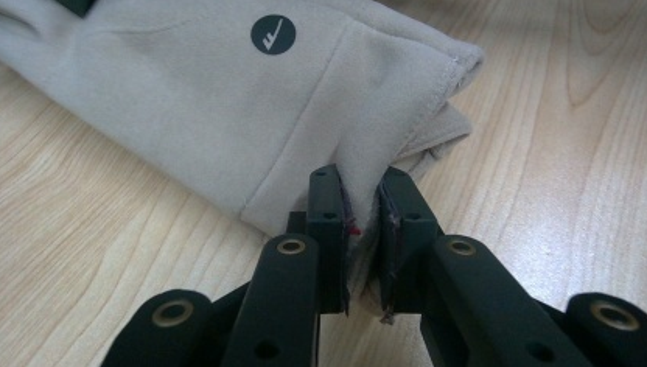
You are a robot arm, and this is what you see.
Operator: In terms of distance to the camera, which is greater: the spot at pixel <336, 285> or the spot at pixel <341, 58>?
Robot: The farther one is the spot at pixel <341, 58>.
Operator: If I'm looking through this camera, how far away is the spot at pixel <59, 227>?
Robot: I'd say 131 mm.
Operator: What's the straight distance from the spot at pixel <336, 285> over to the spot at pixel <112, 207>?
Robot: About 103 mm.
Operator: Can you tell how far the spot at pixel <235, 255> is from the camera?
Robot: It's roughly 119 mm from the lens.
Operator: Estimate, in the real 3D scene, the distance from the spot at pixel <341, 58> to the spot at pixel <160, 229>.
Robot: It's about 92 mm.
Operator: Estimate how far from the lens the spot at pixel <160, 229> is.
Robot: 127 mm or so.
